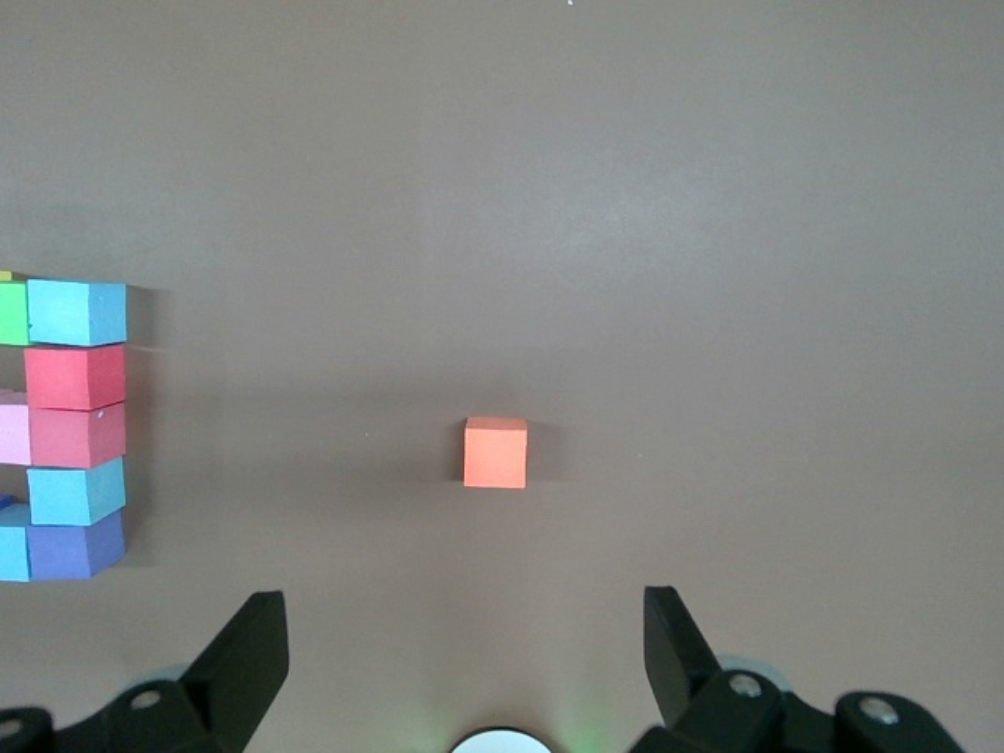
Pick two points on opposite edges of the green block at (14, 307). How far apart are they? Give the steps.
Physical size ≈ 5.9 cm
Edge pixels: (14, 283), (14, 344)
Size in the image = 344 − 283 = 61 px
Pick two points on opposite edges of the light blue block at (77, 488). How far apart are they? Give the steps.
Physical size ≈ 5.7 cm
Edge pixels: (75, 469), (81, 524)
Size in the image = √((81 − 75)² + (524 − 469)²) = 55 px
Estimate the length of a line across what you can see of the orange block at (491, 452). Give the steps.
Physical size ≈ 5.9 cm
Edge pixels: (465, 452), (524, 452)
Size in the image = 524 − 465 = 59 px
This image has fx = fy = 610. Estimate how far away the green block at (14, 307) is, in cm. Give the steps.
Depth = focal length × physical size ÷ size in the image = 610 × 5.9 ÷ 61 = 59.0 cm
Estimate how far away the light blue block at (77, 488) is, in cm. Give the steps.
Depth = focal length × physical size ÷ size in the image = 610 × 5.7 ÷ 55 = 63.2 cm
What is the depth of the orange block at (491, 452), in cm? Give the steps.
Depth = focal length × physical size ÷ size in the image = 610 × 5.9 ÷ 59 = 61.0 cm
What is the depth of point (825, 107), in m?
0.611
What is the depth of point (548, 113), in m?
0.612
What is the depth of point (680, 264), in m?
0.635
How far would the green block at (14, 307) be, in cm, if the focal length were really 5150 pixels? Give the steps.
Depth = focal length × physical size ÷ size in the image = 5150 × 5.9 ÷ 61 = 498.1 cm
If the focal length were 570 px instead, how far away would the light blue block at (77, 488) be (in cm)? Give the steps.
Depth = focal length × physical size ÷ size in the image = 570 × 5.7 ÷ 55 = 59.1 cm
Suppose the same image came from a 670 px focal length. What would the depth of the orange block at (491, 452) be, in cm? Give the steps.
Depth = focal length × physical size ÷ size in the image = 670 × 5.9 ÷ 59 = 67.0 cm
